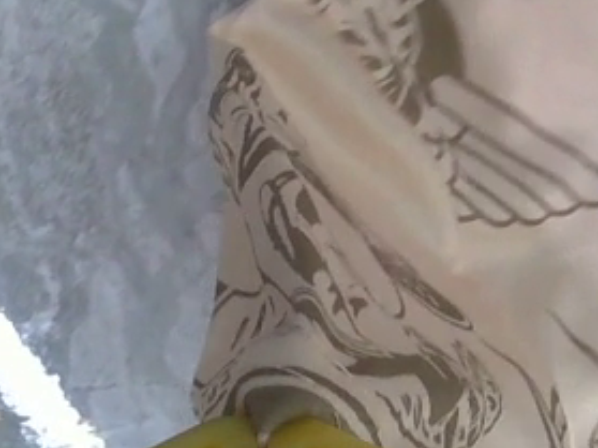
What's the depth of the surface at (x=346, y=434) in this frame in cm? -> 8.8 centimetres
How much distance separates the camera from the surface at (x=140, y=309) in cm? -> 24.6 centimetres
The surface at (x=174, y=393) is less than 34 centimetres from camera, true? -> yes
